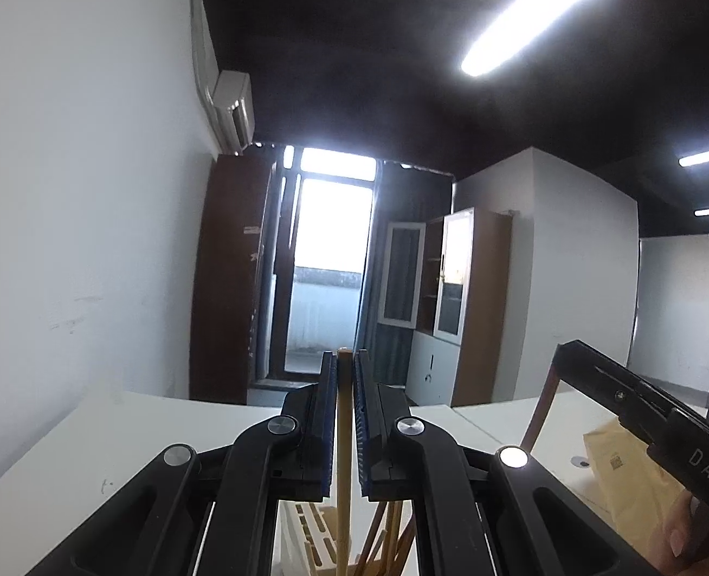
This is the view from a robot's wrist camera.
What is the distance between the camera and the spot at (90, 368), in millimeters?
754 millimeters
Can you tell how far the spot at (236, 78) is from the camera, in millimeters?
1671 millimeters
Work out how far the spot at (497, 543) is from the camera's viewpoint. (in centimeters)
5.1 centimeters
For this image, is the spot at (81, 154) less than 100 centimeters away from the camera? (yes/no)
yes
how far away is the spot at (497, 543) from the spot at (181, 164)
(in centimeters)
180.0 centimeters
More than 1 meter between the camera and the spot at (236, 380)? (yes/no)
yes
